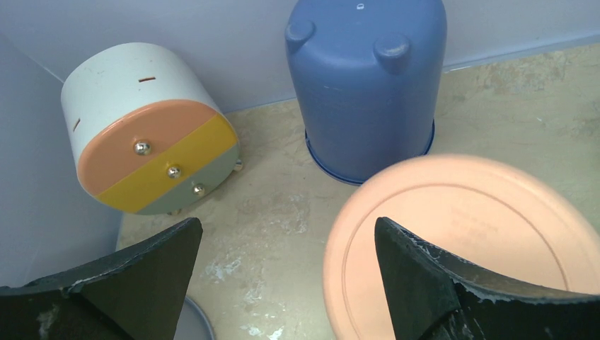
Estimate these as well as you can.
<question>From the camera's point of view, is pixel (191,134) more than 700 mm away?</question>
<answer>no</answer>
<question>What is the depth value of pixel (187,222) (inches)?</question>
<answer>5 in</answer>
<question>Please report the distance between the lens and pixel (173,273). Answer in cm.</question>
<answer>12 cm</answer>
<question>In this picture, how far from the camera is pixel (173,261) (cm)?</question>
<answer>11 cm</answer>
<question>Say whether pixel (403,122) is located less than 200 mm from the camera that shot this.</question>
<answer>no</answer>
